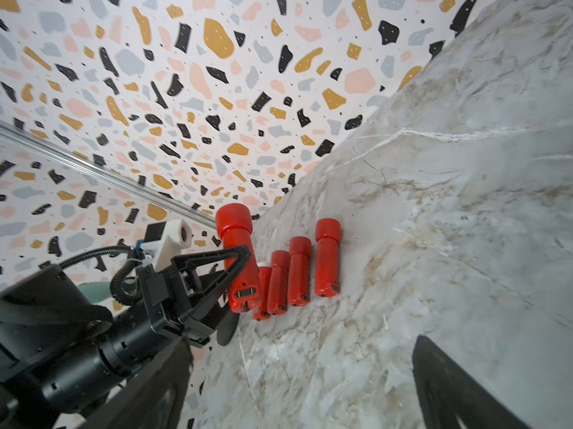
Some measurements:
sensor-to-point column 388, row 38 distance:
430 mm
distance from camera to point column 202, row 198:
881 mm
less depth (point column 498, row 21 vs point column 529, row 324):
point column 529, row 324
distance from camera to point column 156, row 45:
514 mm
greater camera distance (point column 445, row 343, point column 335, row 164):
point column 335, row 164
